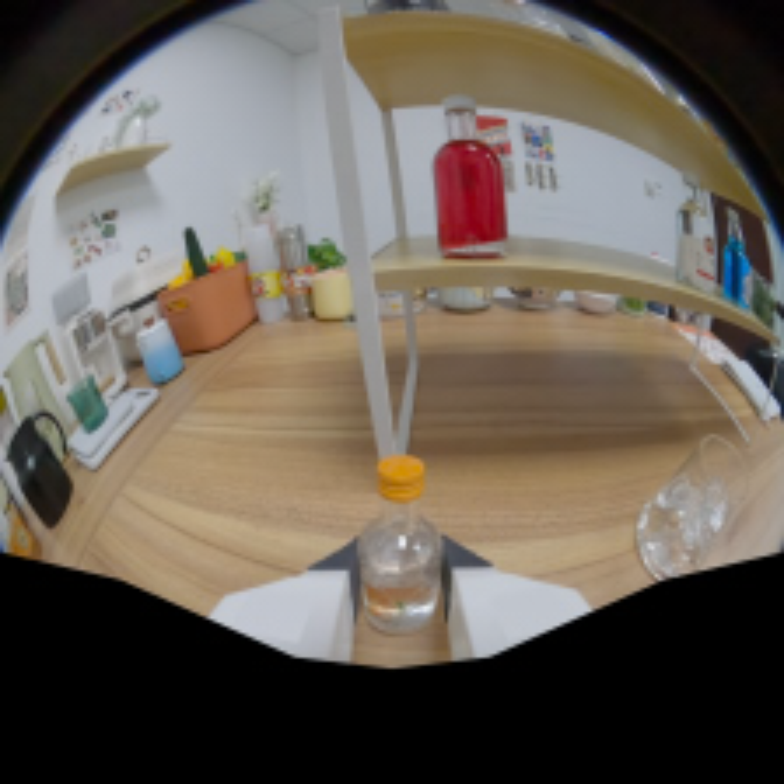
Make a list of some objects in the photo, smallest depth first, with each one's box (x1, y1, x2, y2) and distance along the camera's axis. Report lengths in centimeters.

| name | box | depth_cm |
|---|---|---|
| red liquid bottle | [434, 94, 508, 259] | 11.7 |
| blue bottle | [136, 318, 186, 385] | 41.2 |
| brown storage basket | [158, 262, 259, 354] | 49.5 |
| yellow plant pot | [312, 270, 354, 318] | 54.3 |

